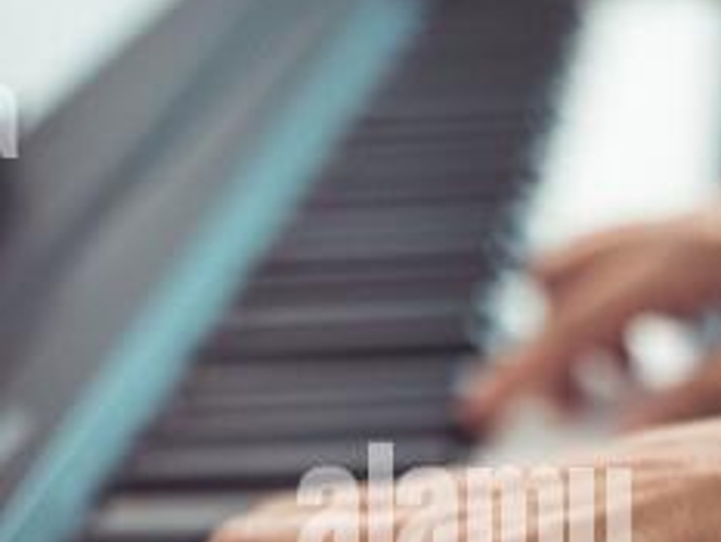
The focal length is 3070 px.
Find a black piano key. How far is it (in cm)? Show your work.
Location: (273, 463)
Opposite edges: (125, 475), (459, 447)
Size in pixels = √((459 - 125)² + (475 - 447)²) = 335 px
Real size ≈ 7.7 cm
Depth = focal length × real size / size in pixels = 3070 × 7.7 / 335 = 70.6 cm
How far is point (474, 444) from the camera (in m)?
0.735
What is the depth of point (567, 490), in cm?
58.8
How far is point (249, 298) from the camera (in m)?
0.792
